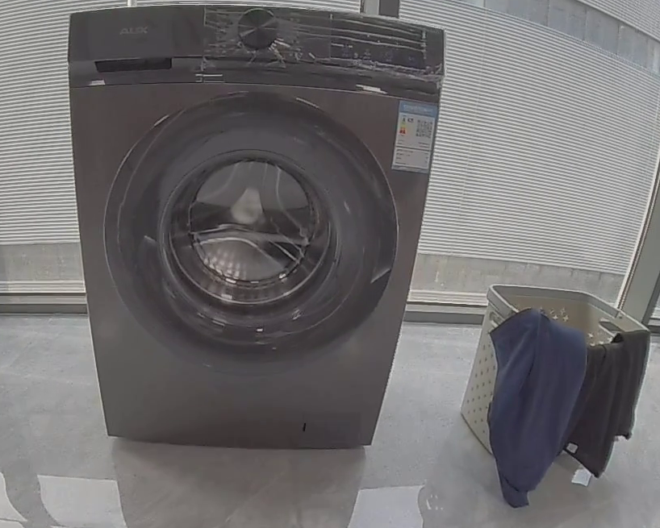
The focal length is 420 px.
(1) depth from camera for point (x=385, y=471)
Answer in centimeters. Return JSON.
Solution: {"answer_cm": 85.0}
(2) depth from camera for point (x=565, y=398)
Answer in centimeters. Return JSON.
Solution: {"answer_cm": 79.6}
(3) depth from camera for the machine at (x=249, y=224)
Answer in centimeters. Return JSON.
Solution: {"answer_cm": 71.5}
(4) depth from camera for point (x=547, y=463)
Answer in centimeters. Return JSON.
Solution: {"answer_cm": 82.1}
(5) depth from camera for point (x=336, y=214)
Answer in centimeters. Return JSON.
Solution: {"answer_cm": 72.2}
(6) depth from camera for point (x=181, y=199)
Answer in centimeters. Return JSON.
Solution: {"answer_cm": 67.1}
